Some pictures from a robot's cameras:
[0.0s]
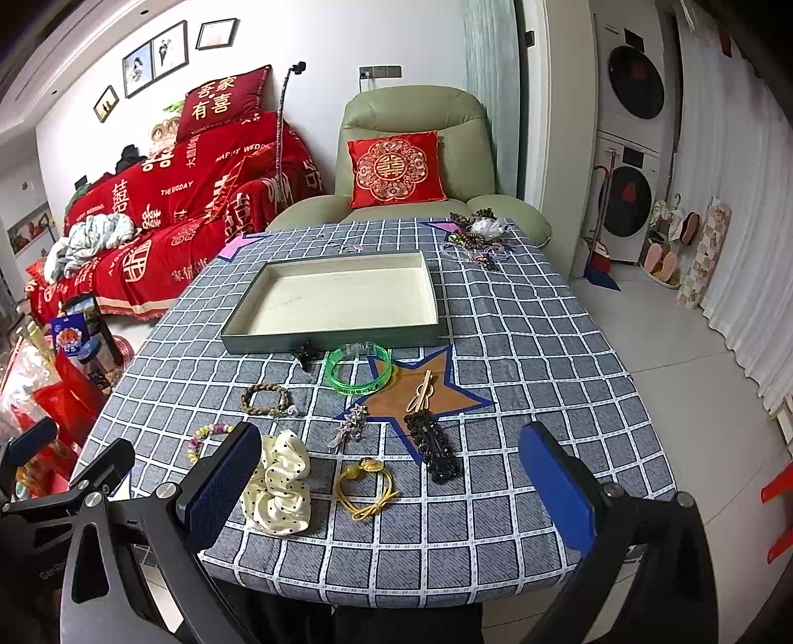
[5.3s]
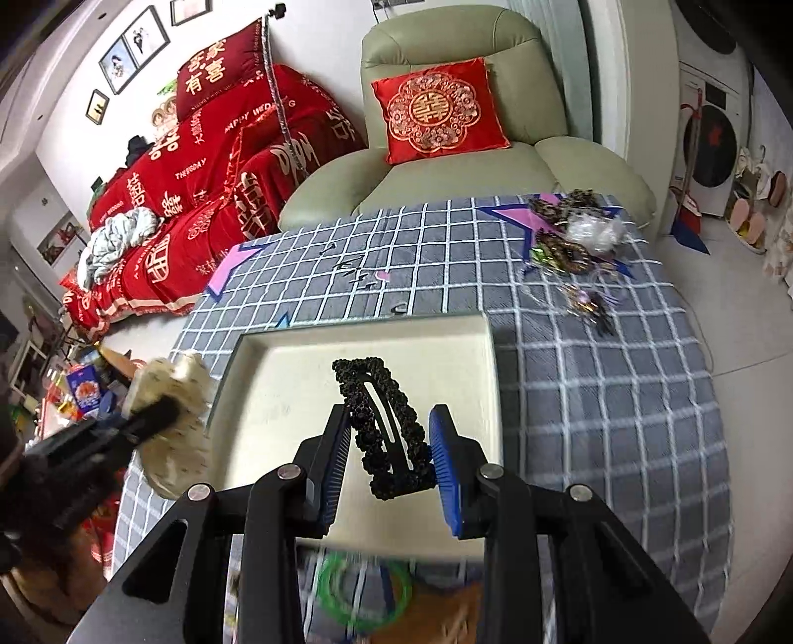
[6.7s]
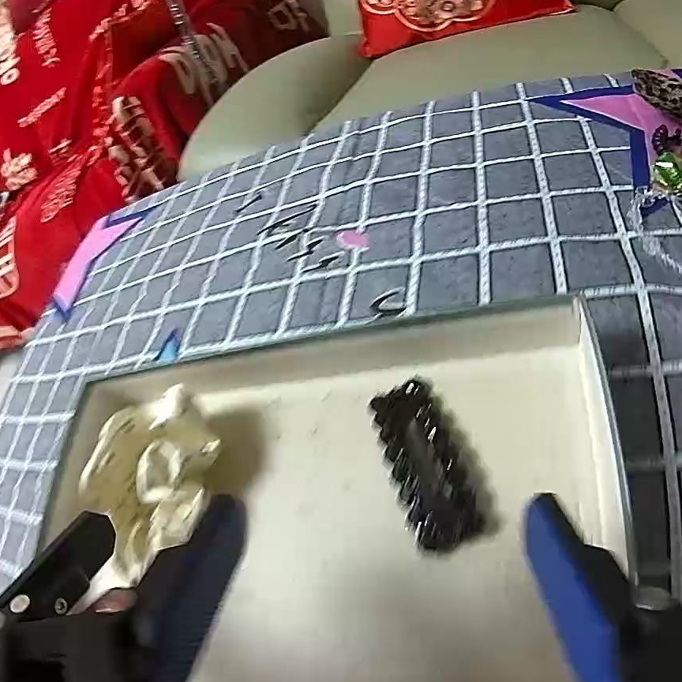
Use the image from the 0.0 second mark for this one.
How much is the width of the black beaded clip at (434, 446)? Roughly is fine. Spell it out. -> three centimetres
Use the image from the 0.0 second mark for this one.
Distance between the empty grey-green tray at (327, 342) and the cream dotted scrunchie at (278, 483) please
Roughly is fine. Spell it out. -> twenty centimetres
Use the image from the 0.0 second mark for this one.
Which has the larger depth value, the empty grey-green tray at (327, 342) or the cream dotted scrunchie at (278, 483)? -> the empty grey-green tray
